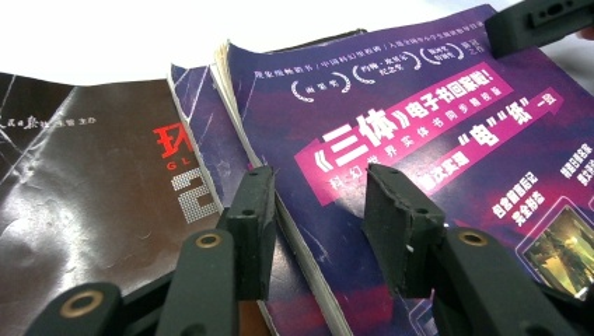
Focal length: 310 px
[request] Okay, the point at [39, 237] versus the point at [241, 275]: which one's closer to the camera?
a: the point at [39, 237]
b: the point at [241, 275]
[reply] b
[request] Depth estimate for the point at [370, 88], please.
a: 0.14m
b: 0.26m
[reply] a
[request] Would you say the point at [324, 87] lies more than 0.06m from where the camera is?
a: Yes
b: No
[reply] a
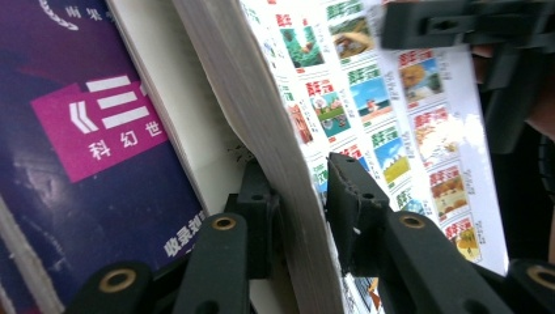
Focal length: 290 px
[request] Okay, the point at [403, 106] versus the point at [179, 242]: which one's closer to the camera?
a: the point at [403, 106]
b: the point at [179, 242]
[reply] b
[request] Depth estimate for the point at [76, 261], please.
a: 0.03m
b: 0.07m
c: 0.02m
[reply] b
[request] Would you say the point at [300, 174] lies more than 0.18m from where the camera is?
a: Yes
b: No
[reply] b
